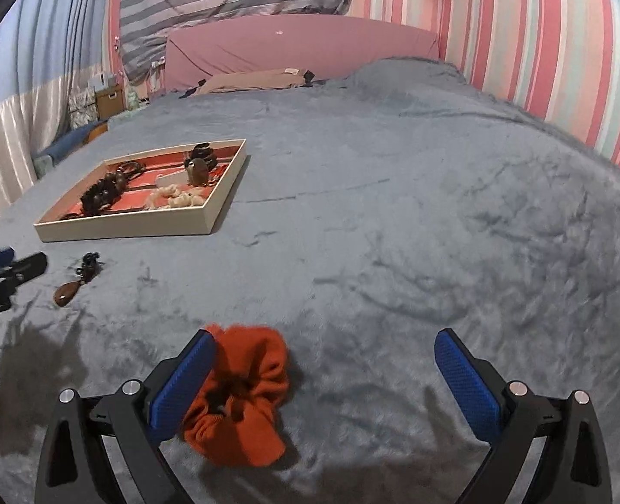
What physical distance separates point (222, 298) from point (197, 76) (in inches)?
78.48

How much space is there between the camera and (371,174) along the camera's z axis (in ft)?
1.279

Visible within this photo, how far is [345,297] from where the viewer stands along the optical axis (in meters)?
0.211

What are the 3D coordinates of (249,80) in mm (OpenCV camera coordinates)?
(-395, -1083, 1414)

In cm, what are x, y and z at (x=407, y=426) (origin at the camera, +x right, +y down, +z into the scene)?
(6.1, 11.1, 13.5)

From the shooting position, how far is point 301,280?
225mm

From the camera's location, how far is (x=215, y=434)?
0.353 feet

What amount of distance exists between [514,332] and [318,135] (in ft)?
1.749

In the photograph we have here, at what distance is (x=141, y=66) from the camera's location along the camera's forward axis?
1.422 m

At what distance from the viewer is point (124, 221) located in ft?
0.842

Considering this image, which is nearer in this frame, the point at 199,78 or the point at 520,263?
the point at 520,263

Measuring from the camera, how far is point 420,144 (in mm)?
469

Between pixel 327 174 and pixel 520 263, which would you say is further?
pixel 327 174

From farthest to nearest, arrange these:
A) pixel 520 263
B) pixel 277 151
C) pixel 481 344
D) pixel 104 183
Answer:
pixel 277 151 > pixel 104 183 > pixel 520 263 > pixel 481 344

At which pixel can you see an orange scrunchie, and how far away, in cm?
(240, 392), 13.1 cm

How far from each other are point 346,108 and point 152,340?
905 millimetres

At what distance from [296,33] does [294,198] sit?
5.816 feet

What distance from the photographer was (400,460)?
0.389 ft
